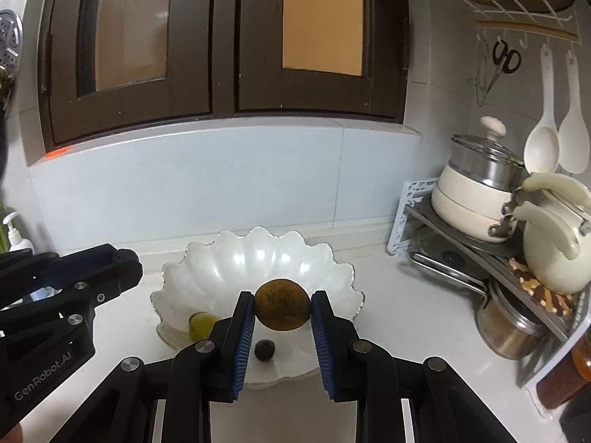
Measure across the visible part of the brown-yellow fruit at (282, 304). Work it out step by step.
Real size ≈ 2.6 cm
Edges: (282, 278), (282, 331)
Size in pixels = 331 - 278 = 53 px
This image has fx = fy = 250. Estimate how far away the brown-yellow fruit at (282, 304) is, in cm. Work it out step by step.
Depth = focal length · real size / size in pixels = 250 · 2.6 / 53 = 12.3 cm
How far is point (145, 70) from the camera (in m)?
0.337
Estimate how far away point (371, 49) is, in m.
0.391
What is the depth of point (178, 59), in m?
0.334
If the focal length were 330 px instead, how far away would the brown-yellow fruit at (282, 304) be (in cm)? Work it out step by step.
Depth = focal length · real size / size in pixels = 330 · 2.6 / 53 = 16.2 cm
